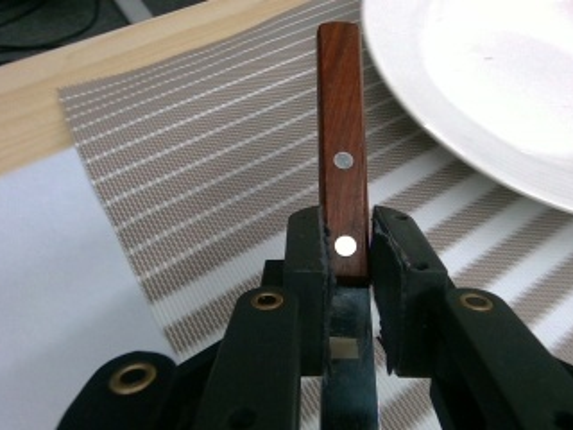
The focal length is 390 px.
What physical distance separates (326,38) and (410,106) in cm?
5.8

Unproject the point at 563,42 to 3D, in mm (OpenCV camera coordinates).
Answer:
(165, -103, 219)

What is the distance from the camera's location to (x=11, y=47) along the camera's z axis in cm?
115.0

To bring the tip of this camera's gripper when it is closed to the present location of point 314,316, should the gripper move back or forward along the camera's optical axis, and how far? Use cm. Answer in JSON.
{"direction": "back", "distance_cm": 3.7}

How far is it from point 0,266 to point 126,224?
0.05m

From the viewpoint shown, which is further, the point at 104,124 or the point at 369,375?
the point at 104,124

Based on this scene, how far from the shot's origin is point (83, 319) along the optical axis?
6.00 inches

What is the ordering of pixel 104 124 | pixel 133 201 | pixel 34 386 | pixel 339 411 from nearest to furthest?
1. pixel 339 411
2. pixel 34 386
3. pixel 133 201
4. pixel 104 124

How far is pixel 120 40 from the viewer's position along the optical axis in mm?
250

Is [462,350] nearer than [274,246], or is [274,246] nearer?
[462,350]

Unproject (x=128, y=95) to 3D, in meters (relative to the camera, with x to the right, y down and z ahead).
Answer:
(-0.084, -0.064, 0.212)

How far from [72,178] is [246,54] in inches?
4.50

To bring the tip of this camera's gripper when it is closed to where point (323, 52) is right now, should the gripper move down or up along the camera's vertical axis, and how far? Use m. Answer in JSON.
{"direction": "up", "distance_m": 0.055}

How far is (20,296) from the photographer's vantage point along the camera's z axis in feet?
0.51

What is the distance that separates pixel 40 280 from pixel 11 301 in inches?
0.46

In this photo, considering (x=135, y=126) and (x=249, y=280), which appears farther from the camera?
(x=135, y=126)

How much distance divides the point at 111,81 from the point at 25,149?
0.06 metres

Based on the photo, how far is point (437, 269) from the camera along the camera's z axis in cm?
7.3

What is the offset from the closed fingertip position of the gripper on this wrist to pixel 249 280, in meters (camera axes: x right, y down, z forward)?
(-0.033, 0.020, 0.049)

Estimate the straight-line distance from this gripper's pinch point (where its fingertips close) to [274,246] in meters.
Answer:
0.06

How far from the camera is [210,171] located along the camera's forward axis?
0.18m

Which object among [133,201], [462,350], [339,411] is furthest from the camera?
[133,201]

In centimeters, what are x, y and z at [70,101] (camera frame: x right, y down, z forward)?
(-11.6, -6.2, 21.7)

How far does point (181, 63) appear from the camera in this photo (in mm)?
231

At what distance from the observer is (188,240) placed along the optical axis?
16.7 centimetres

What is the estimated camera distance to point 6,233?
167 millimetres
